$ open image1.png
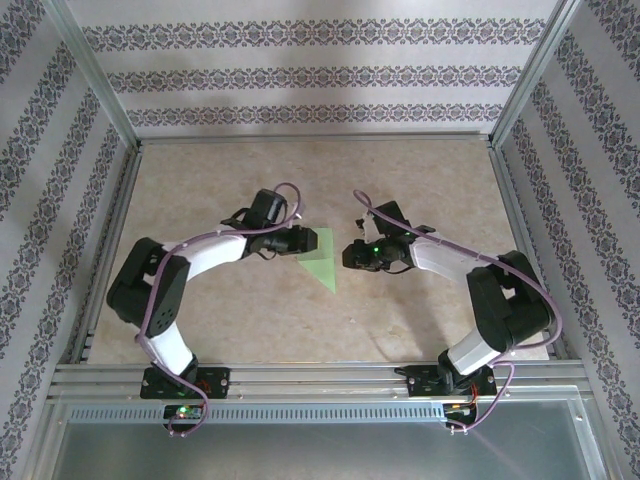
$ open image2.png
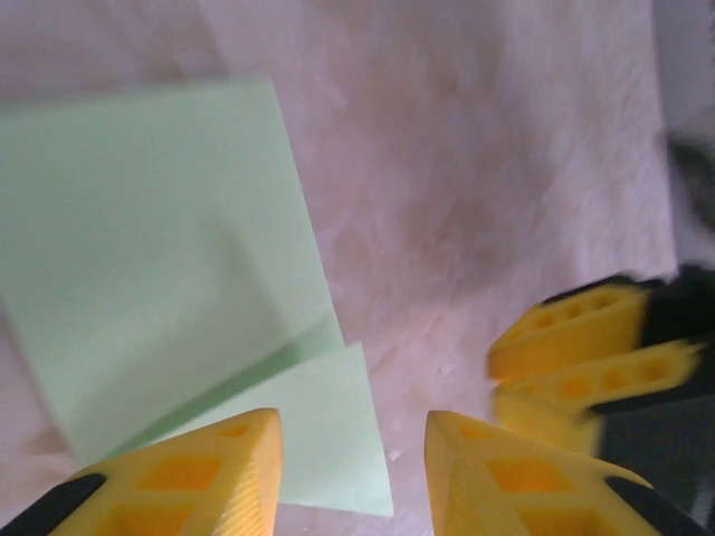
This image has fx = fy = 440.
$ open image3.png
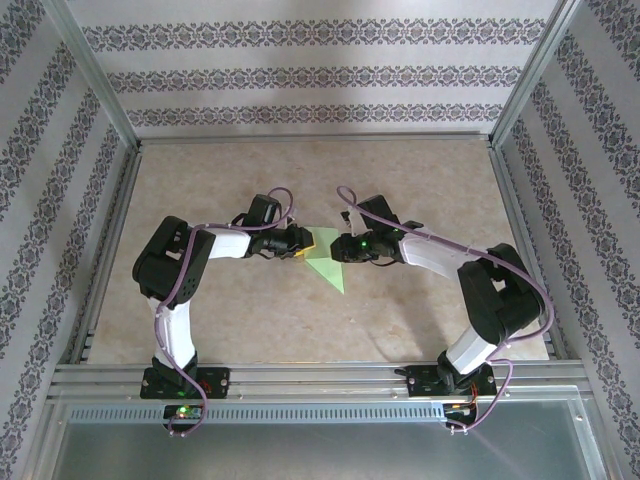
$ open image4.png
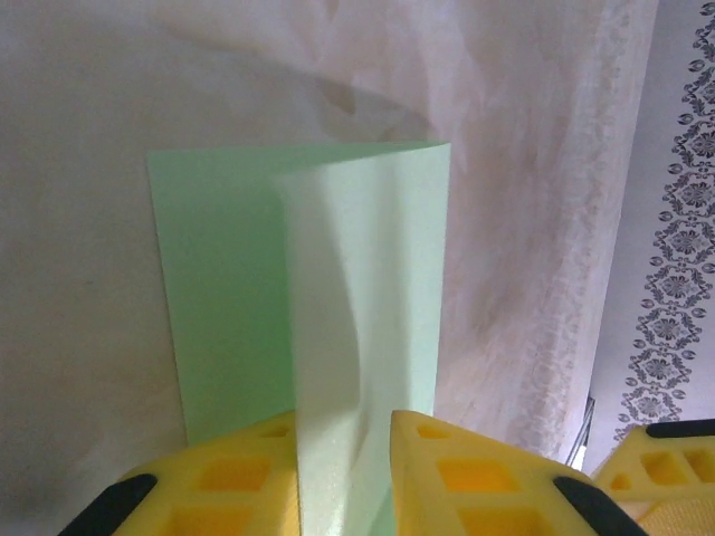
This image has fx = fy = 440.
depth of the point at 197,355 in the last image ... 8 centimeters
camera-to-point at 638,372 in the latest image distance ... 61 centimeters
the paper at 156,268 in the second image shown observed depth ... 14 centimeters
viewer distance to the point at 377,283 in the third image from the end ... 20 centimeters
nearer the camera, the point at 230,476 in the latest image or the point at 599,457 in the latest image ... the point at 230,476 in the latest image
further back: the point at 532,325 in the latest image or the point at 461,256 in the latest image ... the point at 532,325 in the latest image
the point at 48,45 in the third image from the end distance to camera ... 12 centimeters
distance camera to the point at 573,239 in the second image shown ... 34 centimeters
